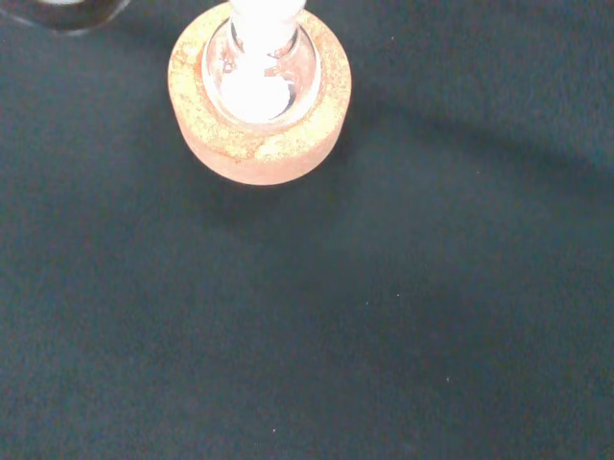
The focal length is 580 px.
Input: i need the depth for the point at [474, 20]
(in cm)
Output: 30.6
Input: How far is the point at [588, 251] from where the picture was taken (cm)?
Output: 27.8
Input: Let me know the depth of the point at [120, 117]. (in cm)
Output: 27.2
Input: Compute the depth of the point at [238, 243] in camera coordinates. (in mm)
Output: 262
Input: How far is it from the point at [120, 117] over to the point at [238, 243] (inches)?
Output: 3.2
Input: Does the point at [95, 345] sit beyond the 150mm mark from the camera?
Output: yes
